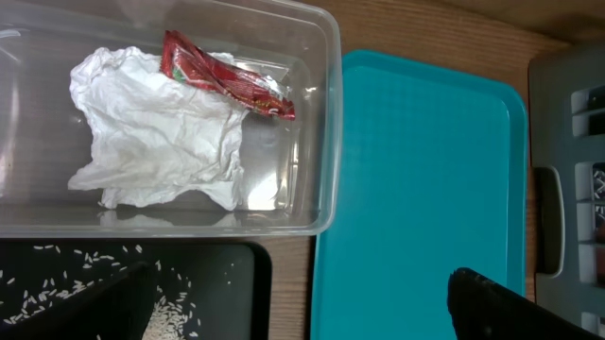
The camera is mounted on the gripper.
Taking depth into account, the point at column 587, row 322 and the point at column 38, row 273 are sixty centimetres apart.
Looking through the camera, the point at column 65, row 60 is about twenty-eight centimetres away.
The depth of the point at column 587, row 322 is thirty-eight centimetres.
